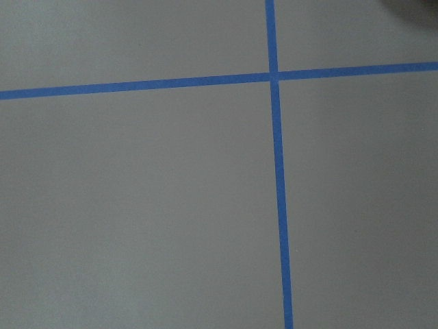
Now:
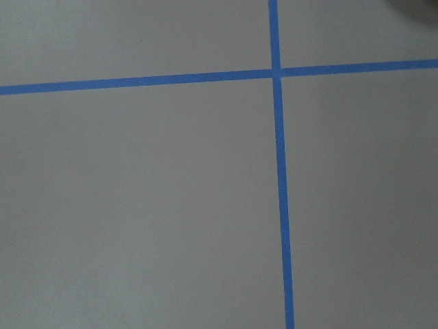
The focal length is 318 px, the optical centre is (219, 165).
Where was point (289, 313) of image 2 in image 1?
[288, 315]
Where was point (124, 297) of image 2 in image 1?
[124, 301]
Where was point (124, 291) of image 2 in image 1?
[124, 294]
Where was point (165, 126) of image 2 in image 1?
[163, 130]
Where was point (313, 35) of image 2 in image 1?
[310, 38]
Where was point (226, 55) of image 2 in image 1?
[223, 59]
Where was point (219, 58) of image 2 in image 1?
[217, 62]
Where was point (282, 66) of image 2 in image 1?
[279, 70]
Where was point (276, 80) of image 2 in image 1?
[273, 84]
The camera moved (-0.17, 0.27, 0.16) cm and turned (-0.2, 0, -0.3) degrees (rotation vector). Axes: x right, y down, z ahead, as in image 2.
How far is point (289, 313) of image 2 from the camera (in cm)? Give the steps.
In image 1: (288, 315)
Lens distortion: small
Corrected for the turn = (288, 315) rotated by (0.2, 0, 0.3) degrees = (287, 314)
Parallax in x = 287 - 289 = -2 px, too small to triangulate
Estimated depth ~ 37.6 cm
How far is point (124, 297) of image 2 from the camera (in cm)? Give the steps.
In image 1: (124, 301)
Lens distortion: small
Corrected for the turn = (124, 301) rotated by (0.2, 0, 0.3) degrees = (123, 299)
Parallax in y = 299 - 297 = 2 px, too small to triangulate
Estimated depth ~ 37.9 cm
